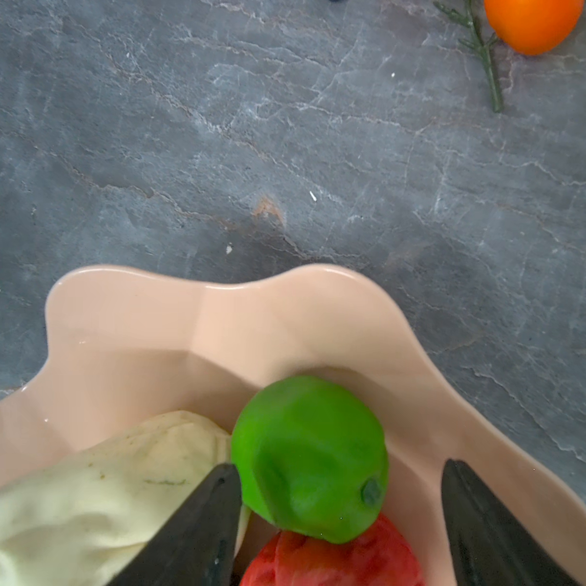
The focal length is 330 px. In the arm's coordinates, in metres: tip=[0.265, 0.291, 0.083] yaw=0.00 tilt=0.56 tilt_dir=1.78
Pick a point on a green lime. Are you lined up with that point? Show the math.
Green lime: pixel (309, 457)
Spot straight below the gripper: (336, 472)
Error right in the image ~ -0.008 m
Error up in the image ~ 0.003 m
Image right, in the arm's axes = (cos(yaw), sin(yaw)) = (cos(0.00), sin(0.00)) = (1.000, 0.000)
Image up, in the arm's axes = (-sin(yaw), cos(yaw)) = (0.000, 1.000)
Move = error right * image right + error up * image up = -0.008 * (1.000, 0.000) + 0.003 * (0.000, 1.000) = (-0.008, 0.003) m
New position = tip + move = (0.265, 0.291) + (-0.008, 0.003) = (0.257, 0.294) m
Distance to move = sqrt((-0.008)**2 + 0.003**2) = 0.009 m
Lined up (within 0.02 m)? 0.009 < 0.02, so yes
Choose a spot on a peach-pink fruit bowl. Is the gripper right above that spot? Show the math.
Peach-pink fruit bowl: pixel (135, 325)
Spot straight below the gripper: (336, 472)
Error right in the image ~ -0.082 m
Error up in the image ~ 0.040 m
Image right, in the arm's axes = (cos(yaw), sin(yaw)) = (cos(0.00), sin(0.00)) = (1.000, 0.000)
Image up, in the arm's axes = (-sin(yaw), cos(yaw)) = (0.000, 1.000)
Move = error right * image right + error up * image up = -0.082 * (1.000, 0.000) + 0.040 * (0.000, 1.000) = (-0.082, 0.040) m
New position = tip + move = (0.265, 0.291) + (-0.082, 0.040) = (0.183, 0.331) m
Distance to move = sqrt((-0.082)**2 + 0.040**2) = 0.091 m
Lined up (within 0.02 m)? 0.091 >= 0.02, so no
